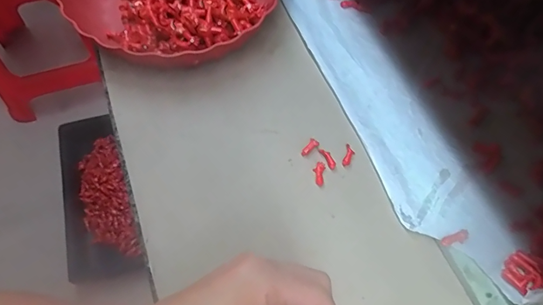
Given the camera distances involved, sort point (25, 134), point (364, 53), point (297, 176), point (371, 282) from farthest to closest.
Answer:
point (25, 134)
point (364, 53)
point (297, 176)
point (371, 282)

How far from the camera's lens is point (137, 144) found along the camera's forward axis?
0.395 meters

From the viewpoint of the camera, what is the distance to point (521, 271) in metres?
0.328

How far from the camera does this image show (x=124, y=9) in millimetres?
454

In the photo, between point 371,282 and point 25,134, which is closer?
point 371,282

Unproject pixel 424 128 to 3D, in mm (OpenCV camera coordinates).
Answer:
(152, -24, 397)

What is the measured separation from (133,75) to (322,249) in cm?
26.0

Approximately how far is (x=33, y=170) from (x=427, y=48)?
1.301m

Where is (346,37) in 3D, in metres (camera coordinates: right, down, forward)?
(0.084, -0.129, 0.448)

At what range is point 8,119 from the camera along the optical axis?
1226 mm

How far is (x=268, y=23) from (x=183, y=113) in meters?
0.154

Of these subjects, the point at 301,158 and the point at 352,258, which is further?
the point at 301,158

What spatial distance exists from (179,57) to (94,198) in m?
0.804

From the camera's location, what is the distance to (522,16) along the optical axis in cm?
43.3

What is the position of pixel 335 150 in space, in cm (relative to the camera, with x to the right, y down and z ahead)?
(6.4, -0.2, 39.8)

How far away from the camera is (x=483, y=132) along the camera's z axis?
39.3 centimetres

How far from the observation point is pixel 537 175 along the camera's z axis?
371 mm

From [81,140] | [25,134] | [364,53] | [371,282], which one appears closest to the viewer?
[371,282]

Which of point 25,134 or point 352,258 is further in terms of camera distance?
point 25,134

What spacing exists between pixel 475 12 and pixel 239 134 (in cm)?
30.0

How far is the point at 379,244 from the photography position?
0.357 m

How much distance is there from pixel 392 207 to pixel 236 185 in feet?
0.483

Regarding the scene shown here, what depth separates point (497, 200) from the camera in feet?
1.184
